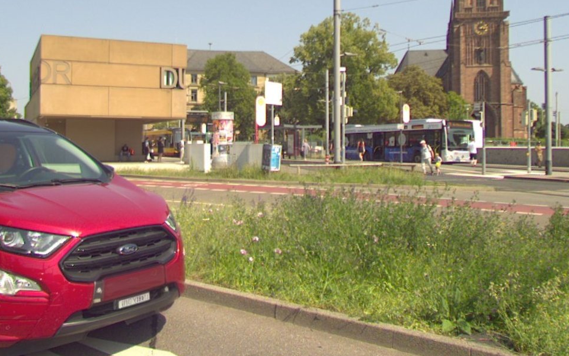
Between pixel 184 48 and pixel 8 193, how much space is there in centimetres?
3488

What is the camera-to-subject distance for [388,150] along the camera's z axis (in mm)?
43201

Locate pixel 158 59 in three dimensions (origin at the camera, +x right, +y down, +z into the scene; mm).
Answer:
(-8057, -7329, 36652)

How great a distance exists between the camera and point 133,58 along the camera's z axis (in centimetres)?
3588

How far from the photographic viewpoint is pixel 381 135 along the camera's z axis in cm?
4777

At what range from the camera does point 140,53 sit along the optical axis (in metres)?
36.1

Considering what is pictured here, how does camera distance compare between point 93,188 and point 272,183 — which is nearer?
point 93,188

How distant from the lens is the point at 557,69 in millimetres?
28208

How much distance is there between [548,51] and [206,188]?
18324mm

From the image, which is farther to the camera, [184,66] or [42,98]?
[184,66]

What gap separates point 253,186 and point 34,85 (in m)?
25.3

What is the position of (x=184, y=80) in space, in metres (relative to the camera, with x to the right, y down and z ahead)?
(-6.58, -6.09, 37.76)

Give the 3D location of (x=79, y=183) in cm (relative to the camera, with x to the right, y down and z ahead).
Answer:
(-150, 4, 423)

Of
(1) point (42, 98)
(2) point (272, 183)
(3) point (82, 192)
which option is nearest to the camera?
(3) point (82, 192)

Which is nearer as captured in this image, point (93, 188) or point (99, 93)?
point (93, 188)

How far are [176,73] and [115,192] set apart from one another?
113 feet

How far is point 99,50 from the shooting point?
34.9 meters

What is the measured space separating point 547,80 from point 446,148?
412 inches

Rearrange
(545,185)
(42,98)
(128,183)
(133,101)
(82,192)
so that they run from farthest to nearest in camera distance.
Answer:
(133,101)
(42,98)
(545,185)
(128,183)
(82,192)

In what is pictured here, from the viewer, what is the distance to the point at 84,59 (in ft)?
113

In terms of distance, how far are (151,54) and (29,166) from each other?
32.4 m

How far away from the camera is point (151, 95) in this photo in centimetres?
3655

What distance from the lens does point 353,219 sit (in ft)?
23.3
